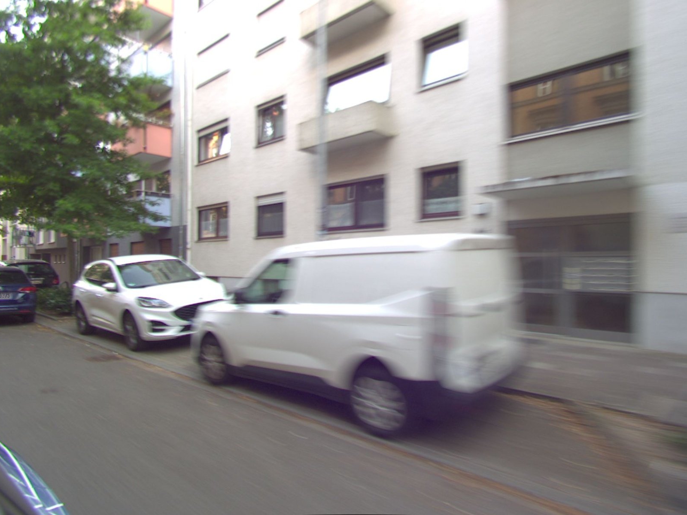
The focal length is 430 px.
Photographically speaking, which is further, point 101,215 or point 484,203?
point 101,215

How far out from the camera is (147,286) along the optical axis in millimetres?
7910

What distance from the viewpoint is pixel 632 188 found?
258 inches

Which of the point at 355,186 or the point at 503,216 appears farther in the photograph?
the point at 355,186

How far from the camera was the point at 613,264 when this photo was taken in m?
6.47

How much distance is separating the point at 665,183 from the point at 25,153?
14.5 m

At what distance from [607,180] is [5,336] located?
11561 mm

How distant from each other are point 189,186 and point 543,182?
42.2 ft

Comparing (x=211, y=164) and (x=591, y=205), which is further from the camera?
(x=211, y=164)

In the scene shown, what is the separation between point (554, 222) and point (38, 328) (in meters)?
11.2

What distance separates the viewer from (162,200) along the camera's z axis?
1685 centimetres

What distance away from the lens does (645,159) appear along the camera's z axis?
631cm

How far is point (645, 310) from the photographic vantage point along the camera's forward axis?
249 inches

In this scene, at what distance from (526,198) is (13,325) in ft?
39.1

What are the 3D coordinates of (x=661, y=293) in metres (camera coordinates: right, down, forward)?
(4.74, 0.53, 6.22)

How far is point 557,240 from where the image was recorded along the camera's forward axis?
7.29 m

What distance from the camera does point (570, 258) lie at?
6.96m

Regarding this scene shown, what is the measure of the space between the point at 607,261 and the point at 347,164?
6.15 m

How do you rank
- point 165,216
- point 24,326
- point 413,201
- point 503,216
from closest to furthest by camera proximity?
point 503,216 < point 413,201 < point 24,326 < point 165,216

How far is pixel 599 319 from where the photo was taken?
6.83 metres

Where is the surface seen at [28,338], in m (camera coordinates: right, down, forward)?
(-6.21, 1.55, 8.69)

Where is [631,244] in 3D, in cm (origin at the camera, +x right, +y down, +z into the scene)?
(451, -20, 654)

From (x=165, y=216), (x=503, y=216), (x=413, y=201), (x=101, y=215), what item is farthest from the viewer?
(x=165, y=216)
